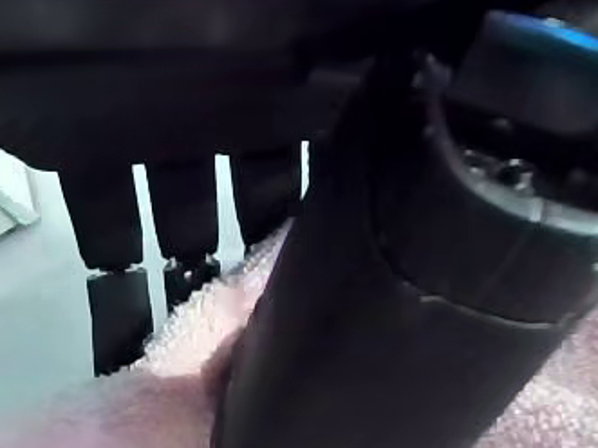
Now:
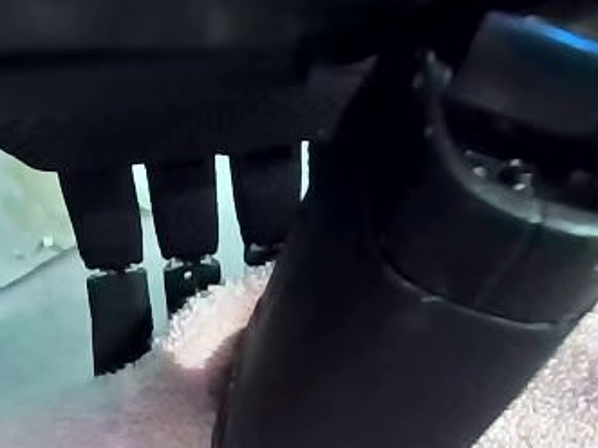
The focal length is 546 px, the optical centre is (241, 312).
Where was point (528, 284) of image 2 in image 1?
on the gripper
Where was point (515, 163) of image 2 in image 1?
on the gripper
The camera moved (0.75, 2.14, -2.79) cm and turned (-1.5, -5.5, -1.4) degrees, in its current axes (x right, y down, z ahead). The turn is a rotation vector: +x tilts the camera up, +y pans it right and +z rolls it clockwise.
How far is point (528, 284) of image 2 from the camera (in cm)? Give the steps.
In image 1: it moves with the camera, so can't triangulate
Depth by eye ≈ 4.9 cm
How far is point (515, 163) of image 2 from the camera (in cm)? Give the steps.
In image 1: it moves with the camera, so can't triangulate
Depth by eye ≈ 4.8 cm
